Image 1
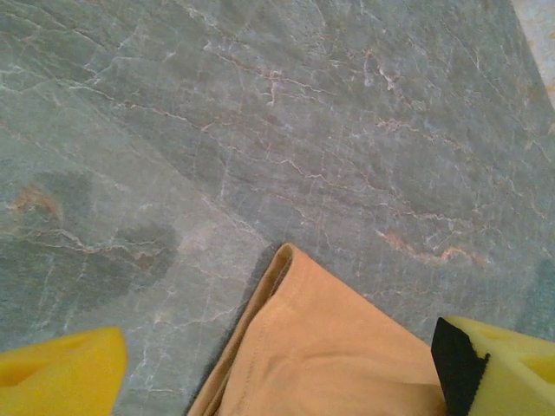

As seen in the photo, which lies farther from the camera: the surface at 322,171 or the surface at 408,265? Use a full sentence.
Comparing the surface at 408,265 and the surface at 322,171, the more distant object is the surface at 408,265.
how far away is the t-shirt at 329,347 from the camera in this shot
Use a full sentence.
The t-shirt at 329,347 appears at a camera distance of 24.0 cm.
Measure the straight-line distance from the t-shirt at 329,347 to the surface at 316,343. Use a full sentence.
Taking depth into account, the t-shirt at 329,347 and the surface at 316,343 are 1.4 cm apart.
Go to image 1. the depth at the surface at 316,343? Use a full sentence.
By my estimate, the surface at 316,343 is 23.3 cm from the camera.
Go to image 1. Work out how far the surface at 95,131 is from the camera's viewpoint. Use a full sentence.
The distance between the lens and the surface at 95,131 is 15.8 cm.
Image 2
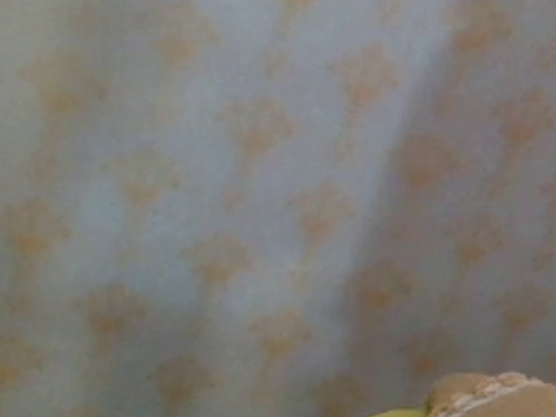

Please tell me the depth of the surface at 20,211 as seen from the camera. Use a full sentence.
In camera coordinates, the surface at 20,211 has a depth of 66.7 cm.
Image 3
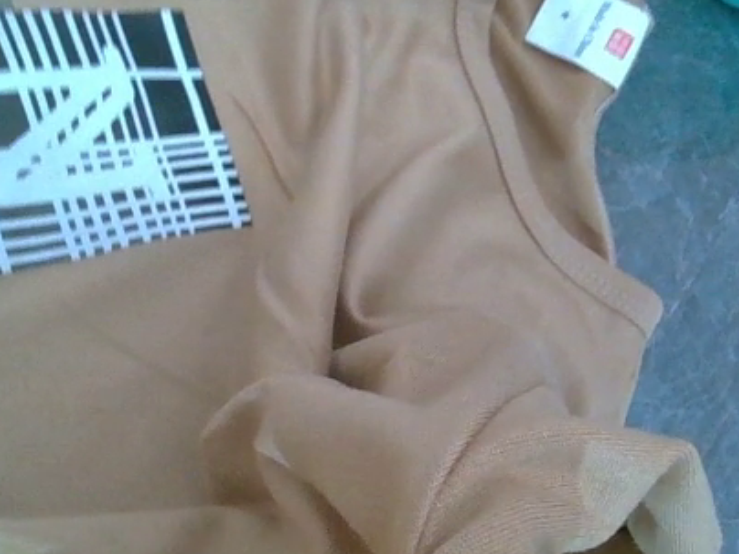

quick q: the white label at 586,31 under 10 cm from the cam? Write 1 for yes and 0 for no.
0
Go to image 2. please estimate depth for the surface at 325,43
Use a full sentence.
By my estimate, the surface at 325,43 is 62.0 cm from the camera.
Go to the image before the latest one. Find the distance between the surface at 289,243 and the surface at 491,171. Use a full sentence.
The distance from the surface at 289,243 to the surface at 491,171 is 18.0 cm.
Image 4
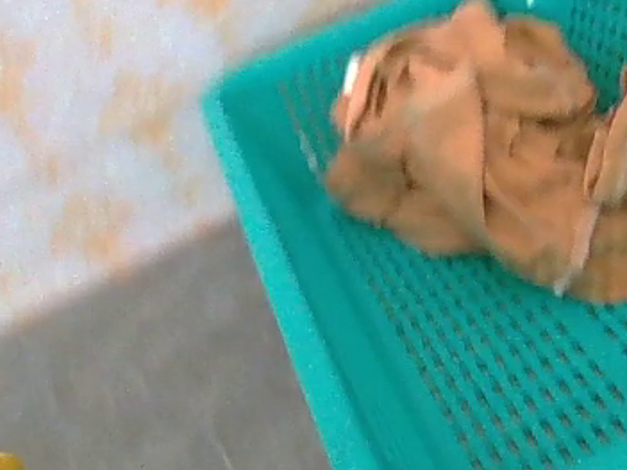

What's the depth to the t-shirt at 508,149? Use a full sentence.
The depth of the t-shirt at 508,149 is 36.5 cm.
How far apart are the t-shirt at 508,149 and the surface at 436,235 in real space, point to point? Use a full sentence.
A string stretched from the t-shirt at 508,149 to the surface at 436,235 would measure 6.7 cm.
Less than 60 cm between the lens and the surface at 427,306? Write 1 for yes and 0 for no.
1
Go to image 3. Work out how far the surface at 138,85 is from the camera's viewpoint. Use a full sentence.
The camera is separated from the surface at 138,85 by 17.1 cm.
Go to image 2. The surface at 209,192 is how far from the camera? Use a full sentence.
The distance between the lens and the surface at 209,192 is 67.3 cm.
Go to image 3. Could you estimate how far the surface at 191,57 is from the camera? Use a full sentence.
The camera's distance to the surface at 191,57 comes out to 18.2 cm.
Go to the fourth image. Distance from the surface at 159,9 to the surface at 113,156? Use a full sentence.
distance from the surface at 113,156 to the surface at 159,9 is roughly 10.2 cm
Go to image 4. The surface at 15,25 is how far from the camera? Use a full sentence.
The depth of the surface at 15,25 is 41.8 cm.
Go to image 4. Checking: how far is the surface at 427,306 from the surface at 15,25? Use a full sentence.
Between the surface at 427,306 and the surface at 15,25, the distance is 28.8 cm.
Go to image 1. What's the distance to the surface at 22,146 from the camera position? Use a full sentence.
The range from the camera to the surface at 22,146 is 14.3 cm.
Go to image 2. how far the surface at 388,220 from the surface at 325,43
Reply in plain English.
Straight-line distance, the surface at 388,220 to the surface at 325,43: 16.6 cm.
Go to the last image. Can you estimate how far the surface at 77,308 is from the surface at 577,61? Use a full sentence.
The vector from the surface at 577,61 to the surface at 77,308 has a length of 37.2 cm.
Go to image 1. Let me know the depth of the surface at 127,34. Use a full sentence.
The camera sees the surface at 127,34 at a depth of 16.4 cm.
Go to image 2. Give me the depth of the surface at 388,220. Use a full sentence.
The picture puts the surface at 388,220 at a depth of 69.8 cm.
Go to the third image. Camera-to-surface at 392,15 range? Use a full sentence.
Along the camera's viewing axis, the surface at 392,15 is 22.3 cm out.
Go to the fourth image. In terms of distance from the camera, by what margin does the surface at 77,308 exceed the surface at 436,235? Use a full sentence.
Along the optical axis, the surface at 77,308 is offset behind the surface at 436,235 by 9.5 cm.
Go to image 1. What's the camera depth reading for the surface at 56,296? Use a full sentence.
From the lens, the surface at 56,296 is about 15.2 cm away.
